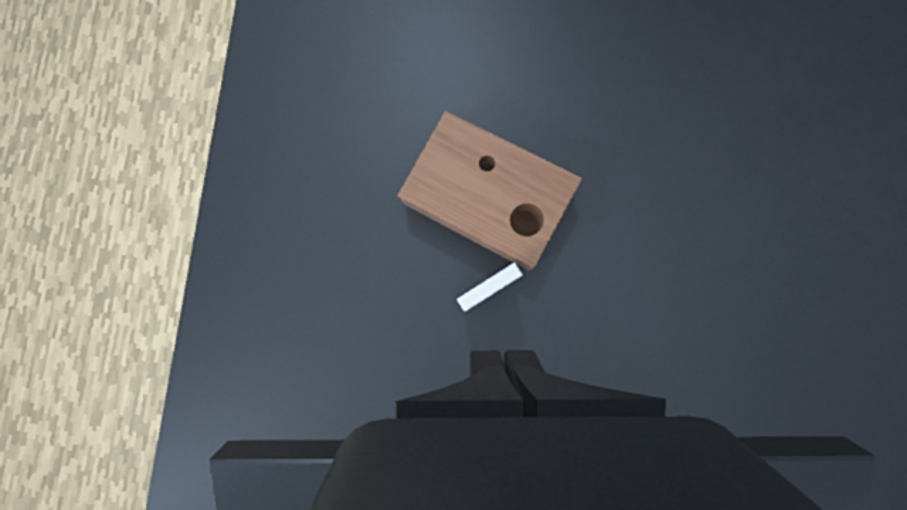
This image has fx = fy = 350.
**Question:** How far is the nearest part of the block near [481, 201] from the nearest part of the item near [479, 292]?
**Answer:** about 0.5 cm

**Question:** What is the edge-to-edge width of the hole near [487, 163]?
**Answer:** about 1.1 cm

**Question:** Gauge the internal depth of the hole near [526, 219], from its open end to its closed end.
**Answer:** about 2.2 cm

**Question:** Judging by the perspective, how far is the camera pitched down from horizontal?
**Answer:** about 83°

